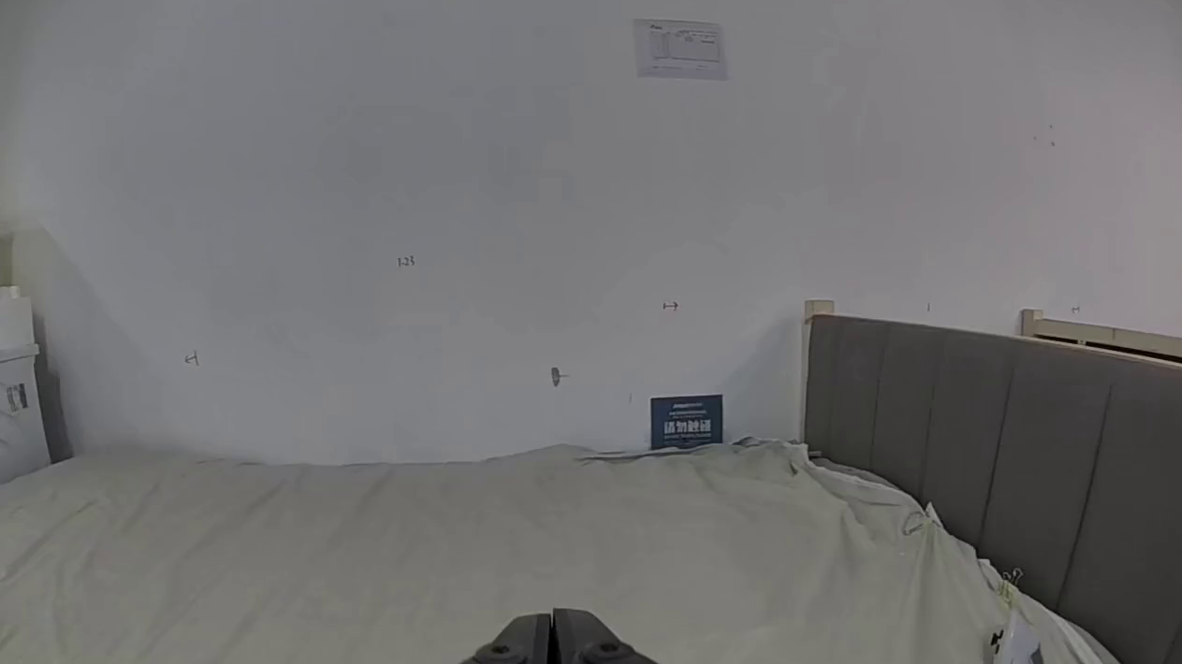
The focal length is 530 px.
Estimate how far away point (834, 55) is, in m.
1.095
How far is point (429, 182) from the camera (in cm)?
114.8
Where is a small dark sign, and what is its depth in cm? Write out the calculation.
Position in the image: (677, 417)
Endpoints: (651, 423), (721, 420)
Size in pixels = √((721 − 651)² + (423 − 420)²) = 70 px
True size ≈ 17.4 cm
Depth = focal length × true size ÷ size in pixels = 530 × 17.4 ÷ 70 = 131.7 cm
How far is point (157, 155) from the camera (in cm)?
110.5
